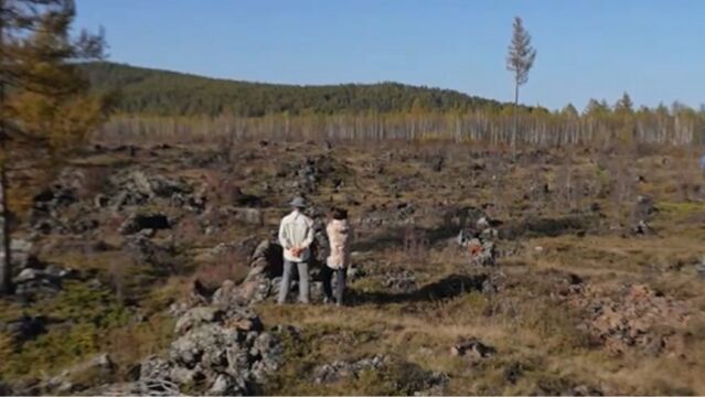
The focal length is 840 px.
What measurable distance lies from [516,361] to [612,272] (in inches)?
285

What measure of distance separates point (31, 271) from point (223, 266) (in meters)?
3.69

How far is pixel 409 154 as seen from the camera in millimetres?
64188

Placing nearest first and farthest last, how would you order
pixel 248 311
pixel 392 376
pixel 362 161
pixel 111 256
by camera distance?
1. pixel 392 376
2. pixel 248 311
3. pixel 111 256
4. pixel 362 161

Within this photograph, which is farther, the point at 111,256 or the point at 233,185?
the point at 233,185

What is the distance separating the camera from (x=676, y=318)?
12.6 meters

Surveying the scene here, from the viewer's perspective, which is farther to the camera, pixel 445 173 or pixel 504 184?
pixel 445 173

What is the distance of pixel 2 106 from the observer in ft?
50.0

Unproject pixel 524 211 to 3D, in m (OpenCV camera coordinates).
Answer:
(5.93, 0.44, 28.97)

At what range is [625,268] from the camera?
17906 millimetres

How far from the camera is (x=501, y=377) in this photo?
9.73 metres

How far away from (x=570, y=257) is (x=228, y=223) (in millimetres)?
10220

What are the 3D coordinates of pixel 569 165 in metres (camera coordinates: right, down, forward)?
(12.63, -1.89, 48.84)

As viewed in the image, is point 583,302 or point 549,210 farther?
point 549,210

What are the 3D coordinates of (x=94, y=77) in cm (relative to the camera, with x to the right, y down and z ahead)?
(-554, -259, 1803)

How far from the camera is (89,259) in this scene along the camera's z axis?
724 inches

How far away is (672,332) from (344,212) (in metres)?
5.02

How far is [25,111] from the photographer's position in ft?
50.6

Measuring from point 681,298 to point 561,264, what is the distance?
399cm

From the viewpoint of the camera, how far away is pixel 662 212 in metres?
29.0

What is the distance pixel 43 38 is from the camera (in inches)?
613

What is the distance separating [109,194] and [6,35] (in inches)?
623

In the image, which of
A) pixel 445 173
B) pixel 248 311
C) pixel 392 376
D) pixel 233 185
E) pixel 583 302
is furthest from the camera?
pixel 445 173
